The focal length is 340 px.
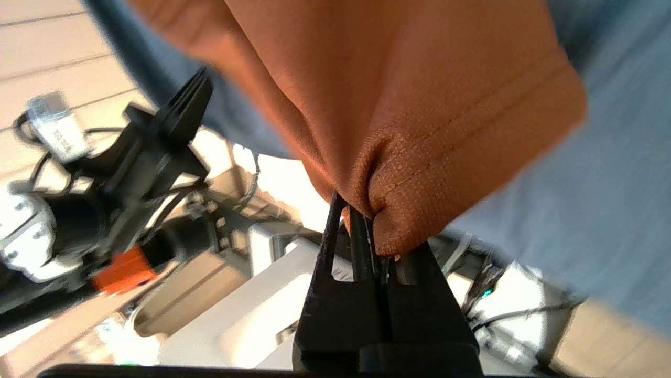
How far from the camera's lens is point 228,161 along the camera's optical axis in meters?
1.823

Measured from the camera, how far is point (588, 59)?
129 mm

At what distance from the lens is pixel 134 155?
0.301m

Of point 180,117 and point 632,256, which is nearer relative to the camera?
point 632,256

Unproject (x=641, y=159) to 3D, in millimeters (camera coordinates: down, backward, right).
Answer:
(-12, -132, 122)

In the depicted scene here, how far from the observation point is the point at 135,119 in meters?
0.306

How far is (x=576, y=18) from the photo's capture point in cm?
12.6

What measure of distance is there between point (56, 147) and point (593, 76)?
14.07 inches

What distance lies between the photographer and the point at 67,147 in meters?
0.275

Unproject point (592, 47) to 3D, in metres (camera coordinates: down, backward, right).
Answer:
(-0.054, -0.127, 0.098)

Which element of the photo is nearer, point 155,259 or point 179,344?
point 179,344

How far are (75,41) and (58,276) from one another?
0.952m

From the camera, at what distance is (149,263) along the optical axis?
584 mm

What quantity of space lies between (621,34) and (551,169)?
0.205 ft

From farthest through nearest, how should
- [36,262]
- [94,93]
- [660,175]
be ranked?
1. [94,93]
2. [36,262]
3. [660,175]

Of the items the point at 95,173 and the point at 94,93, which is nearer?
the point at 95,173

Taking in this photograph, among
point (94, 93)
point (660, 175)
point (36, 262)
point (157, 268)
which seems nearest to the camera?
point (660, 175)

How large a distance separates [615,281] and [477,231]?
0.246 ft

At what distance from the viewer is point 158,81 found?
402 millimetres

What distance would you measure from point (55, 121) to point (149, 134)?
0.066 metres

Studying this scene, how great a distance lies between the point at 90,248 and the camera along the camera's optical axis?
12.22 inches

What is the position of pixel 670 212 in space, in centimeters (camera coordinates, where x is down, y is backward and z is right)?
(1.0, -13.4, 13.6)

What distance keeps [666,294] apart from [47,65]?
1.279m
